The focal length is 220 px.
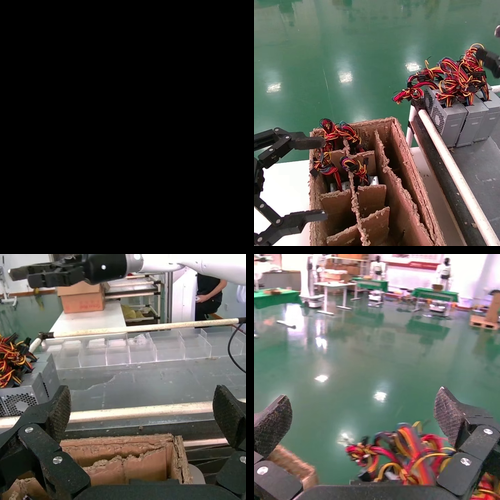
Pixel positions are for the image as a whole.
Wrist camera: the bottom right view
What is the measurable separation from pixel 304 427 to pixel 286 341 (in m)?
2.061

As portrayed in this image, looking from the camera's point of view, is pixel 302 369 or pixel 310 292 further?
pixel 310 292

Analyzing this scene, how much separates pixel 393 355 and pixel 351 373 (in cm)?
95.1

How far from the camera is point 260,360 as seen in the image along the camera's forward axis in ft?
9.038

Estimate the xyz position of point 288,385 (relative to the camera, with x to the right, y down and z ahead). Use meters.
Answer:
(-0.974, 0.098, 2.355)

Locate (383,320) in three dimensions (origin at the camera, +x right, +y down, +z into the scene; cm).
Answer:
(11.6, -131.0, 524.7)

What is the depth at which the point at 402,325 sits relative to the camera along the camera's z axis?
512.5 cm

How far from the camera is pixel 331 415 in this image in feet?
6.733

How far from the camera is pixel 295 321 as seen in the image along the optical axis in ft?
14.453

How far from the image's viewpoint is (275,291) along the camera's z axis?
3.478 metres

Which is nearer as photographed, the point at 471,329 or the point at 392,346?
the point at 392,346

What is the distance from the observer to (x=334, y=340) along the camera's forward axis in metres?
3.731

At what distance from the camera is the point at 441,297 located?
6760mm

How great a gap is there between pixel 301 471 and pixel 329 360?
8.815 feet

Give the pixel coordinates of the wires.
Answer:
(404, 452)

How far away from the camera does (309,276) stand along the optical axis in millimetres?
5457

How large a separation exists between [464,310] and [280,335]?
623.3 cm
